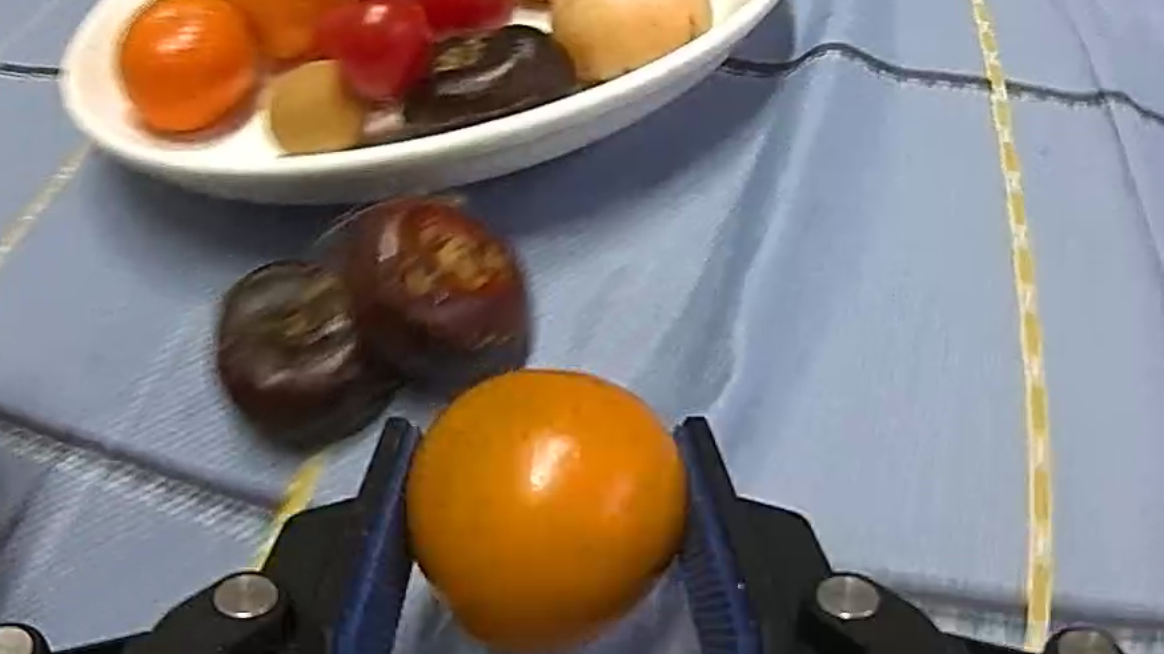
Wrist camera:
(1) I need the width of the smooth orange fruit at (546, 510). [centimeters] Tell me briefly.
Solution: Best guess: 3.8 cm.
